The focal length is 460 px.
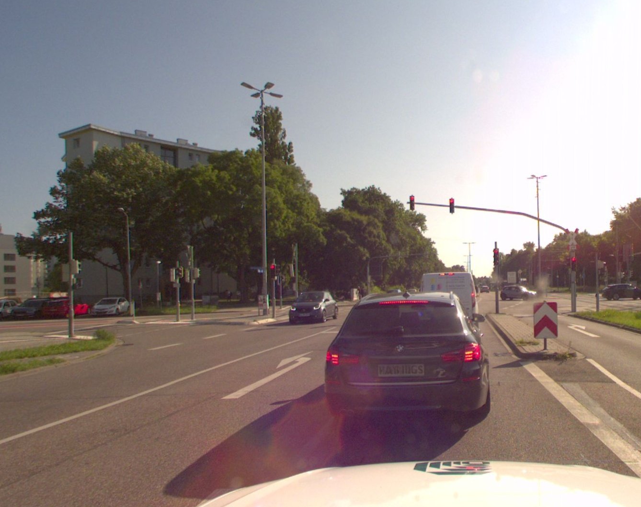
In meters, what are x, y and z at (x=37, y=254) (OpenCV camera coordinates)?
(-25.97, 0.36, 54.23)

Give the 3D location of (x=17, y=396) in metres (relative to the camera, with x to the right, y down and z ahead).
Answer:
(-4.64, 2.33, 8.96)

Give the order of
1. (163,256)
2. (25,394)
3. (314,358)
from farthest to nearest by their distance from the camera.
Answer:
1. (163,256)
2. (314,358)
3. (25,394)

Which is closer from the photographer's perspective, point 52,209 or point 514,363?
point 514,363

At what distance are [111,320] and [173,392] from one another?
3056cm

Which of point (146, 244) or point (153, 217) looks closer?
point (153, 217)

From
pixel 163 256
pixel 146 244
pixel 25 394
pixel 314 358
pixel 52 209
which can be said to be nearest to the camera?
pixel 25 394

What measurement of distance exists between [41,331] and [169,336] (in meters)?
11.9

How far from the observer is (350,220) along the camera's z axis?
2347 inches

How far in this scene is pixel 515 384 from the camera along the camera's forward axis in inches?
253

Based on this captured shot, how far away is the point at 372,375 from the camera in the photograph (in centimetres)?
468

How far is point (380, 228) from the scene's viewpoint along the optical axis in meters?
61.4

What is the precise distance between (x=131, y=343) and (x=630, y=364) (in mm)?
15868

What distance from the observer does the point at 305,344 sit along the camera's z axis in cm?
1366

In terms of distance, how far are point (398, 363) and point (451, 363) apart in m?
0.53

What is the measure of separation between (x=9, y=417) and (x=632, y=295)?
47093 mm

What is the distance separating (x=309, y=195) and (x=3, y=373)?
52788 mm

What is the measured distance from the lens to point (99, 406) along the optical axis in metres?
7.52

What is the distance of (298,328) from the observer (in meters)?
20.1

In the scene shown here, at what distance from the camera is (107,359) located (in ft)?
44.1

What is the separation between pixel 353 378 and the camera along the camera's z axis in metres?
4.70

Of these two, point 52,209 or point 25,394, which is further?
point 52,209

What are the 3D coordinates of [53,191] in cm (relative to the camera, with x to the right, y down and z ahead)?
(-2605, -610, 5793)
